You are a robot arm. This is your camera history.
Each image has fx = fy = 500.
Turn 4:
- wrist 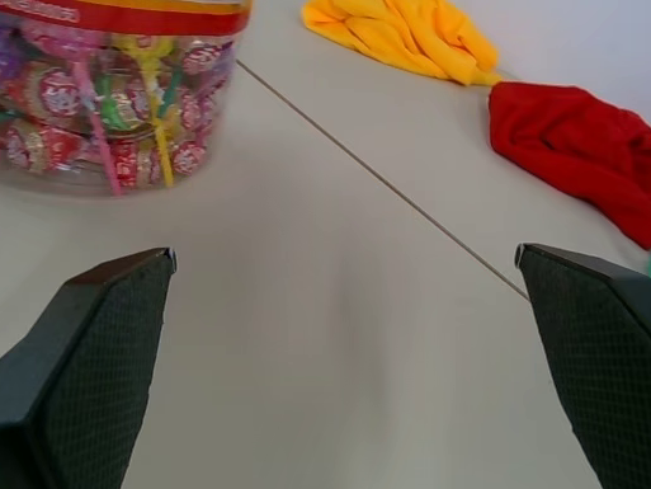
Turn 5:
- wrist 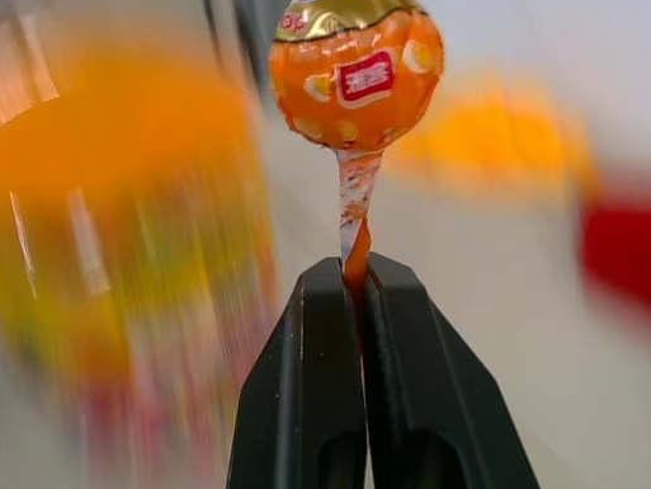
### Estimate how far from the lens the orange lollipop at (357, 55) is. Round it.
approx. 3 in

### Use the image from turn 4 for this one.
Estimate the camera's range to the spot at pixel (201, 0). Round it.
approx. 8 in

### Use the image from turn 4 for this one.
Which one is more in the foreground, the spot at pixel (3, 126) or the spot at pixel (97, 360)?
the spot at pixel (97, 360)

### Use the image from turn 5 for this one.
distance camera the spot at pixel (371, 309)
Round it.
approx. 3 in

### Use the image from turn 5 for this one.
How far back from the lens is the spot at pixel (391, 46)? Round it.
approx. 3 in

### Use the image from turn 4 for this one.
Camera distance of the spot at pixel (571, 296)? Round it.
approx. 3 in

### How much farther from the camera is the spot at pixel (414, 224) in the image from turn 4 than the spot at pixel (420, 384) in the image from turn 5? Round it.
9 in

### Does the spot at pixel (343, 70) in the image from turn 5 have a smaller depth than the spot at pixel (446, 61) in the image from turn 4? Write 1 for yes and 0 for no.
1

